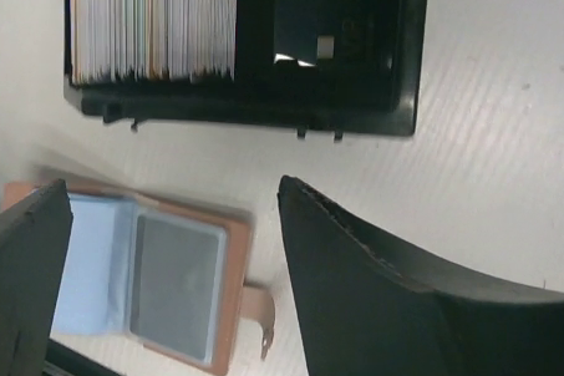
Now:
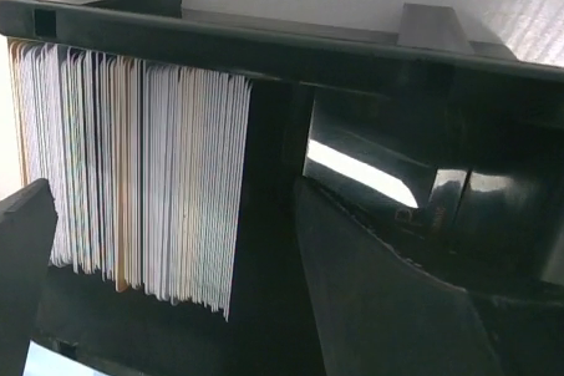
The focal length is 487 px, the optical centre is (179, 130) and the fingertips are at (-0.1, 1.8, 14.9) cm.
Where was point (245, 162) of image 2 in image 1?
out of view
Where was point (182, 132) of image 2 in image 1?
out of view
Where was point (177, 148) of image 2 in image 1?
out of view
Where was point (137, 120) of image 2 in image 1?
out of view
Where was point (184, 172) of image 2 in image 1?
out of view
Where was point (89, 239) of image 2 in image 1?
[125, 42]
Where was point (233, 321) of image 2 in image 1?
[240, 72]
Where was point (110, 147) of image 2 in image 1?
out of view
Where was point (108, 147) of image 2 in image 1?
out of view
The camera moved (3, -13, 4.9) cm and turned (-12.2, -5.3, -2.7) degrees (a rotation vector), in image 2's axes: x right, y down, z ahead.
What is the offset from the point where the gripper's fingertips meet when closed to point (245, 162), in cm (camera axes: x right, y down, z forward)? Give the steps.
Same point in image 1: out of view, so can't triangulate
Estimated depth ≈ 13.7 cm
Right of the camera = (x − centre x) × depth ÷ focal length = (245 − 179) × 13.7 ÷ 487 = 1.9 cm
Down from the camera = (y − centre y) × depth ÷ focal length = (162 − 130) × 13.7 ÷ 487 = 0.9 cm
From the fingertips = (right, down, depth) − fingertips = (1.9, 0.9, 13.7) − (-0.1, 1.8, 14.9) = (2.0, -0.9, -1.2) cm
Between the fingers? maybe
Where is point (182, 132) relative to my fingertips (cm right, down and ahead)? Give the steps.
Same point in image 1: out of view, so can't triangulate
Estimated depth ≈ 14.0 cm
Right of the camera = (x − centre x) × depth ÷ focal length = (182 − 179) × 14.0 ÷ 487 = 0.1 cm
Down from the camera = (y − centre y) × depth ÷ focal length = (132 − 130) × 14.0 ÷ 487 = 0.1 cm
From the fingertips = (right, down, depth) − fingertips = (0.1, 0.1, 14.0) − (-0.1, 1.8, 14.9) = (0.2, -1.7, -0.9) cm
Between the fingers? maybe
